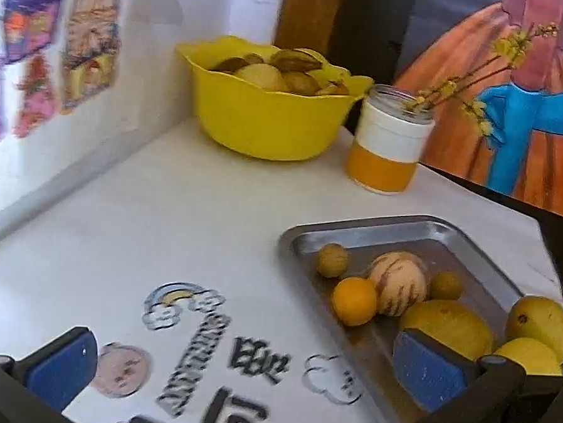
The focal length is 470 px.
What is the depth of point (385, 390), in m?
0.265
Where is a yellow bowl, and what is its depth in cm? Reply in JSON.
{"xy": [257, 122], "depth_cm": 44.7}
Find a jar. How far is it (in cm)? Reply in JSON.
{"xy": [392, 136], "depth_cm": 45.6}
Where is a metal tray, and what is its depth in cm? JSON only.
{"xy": [434, 241], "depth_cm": 42.4}
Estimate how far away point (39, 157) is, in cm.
31.4
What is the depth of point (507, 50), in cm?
35.5
